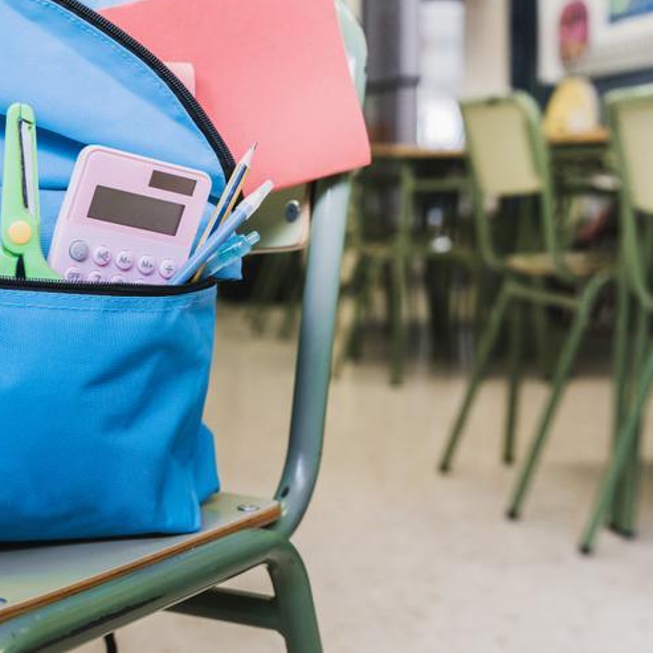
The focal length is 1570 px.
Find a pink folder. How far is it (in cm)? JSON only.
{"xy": [264, 66], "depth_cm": 101.6}
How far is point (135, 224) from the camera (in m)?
0.889
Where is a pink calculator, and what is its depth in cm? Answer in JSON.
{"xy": [127, 219], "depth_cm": 88.7}
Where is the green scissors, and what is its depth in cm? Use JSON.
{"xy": [21, 203], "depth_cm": 85.9}
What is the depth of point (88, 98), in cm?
89.1
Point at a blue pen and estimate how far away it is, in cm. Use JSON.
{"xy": [221, 233], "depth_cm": 89.7}
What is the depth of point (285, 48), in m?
1.013
